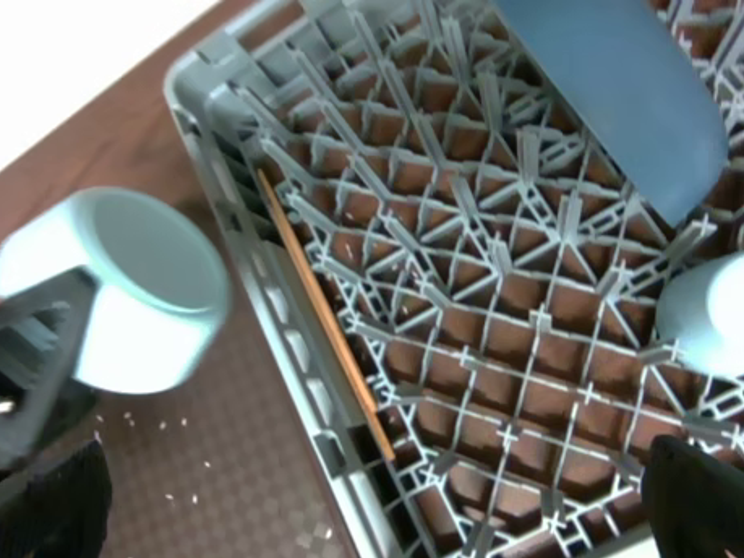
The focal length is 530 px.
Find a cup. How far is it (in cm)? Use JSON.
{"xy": [112, 232], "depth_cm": 25.6}
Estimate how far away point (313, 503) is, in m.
0.430
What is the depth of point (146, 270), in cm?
25.9
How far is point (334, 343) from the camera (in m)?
0.424
